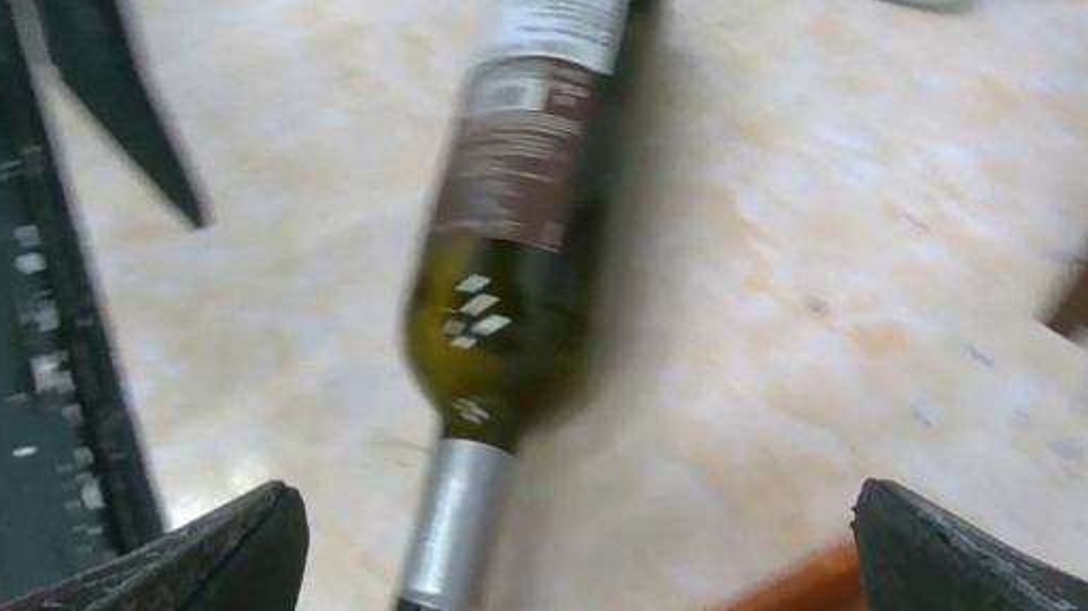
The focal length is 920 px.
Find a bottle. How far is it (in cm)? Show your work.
Position in the image: (522, 225)
Edges: (419, 264), (591, 309)
Size in the image = sqrt((591 - 419)**2 + (309 - 264)**2) = 178 px
True size ~ 6.0 cm
Distance = focal length * true size / size in the image = 920 * 6.0 / 178 = 31.0 cm
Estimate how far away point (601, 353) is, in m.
0.363
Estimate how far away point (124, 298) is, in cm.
40.1
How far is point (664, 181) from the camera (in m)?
0.393
